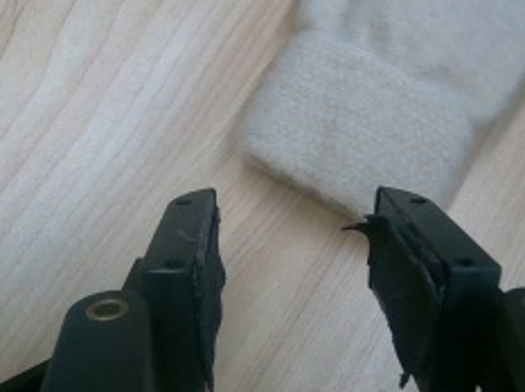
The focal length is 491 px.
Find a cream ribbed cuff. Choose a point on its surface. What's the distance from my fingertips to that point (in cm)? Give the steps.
Where the fingertips would meet: at (285, 217), depth ≈ 10.8 cm
Cream ribbed cuff: at (365, 138), depth ≈ 15.9 cm
Forward = object depth - fingertip depth = 15.9 - 10.8 = 5.1 cm
Right of the fingertips ≈ 2.9 cm
Down from the fingertips ≈ -2.8 cm
Total distance = sqrt(forward^2 + right^2 + down^2) = sqrt(5.1^2 + 2.9^2 + (-2.8)^2) = 6.5 cm
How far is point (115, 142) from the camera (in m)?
0.173
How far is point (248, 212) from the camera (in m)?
0.173
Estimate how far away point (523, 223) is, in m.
0.187
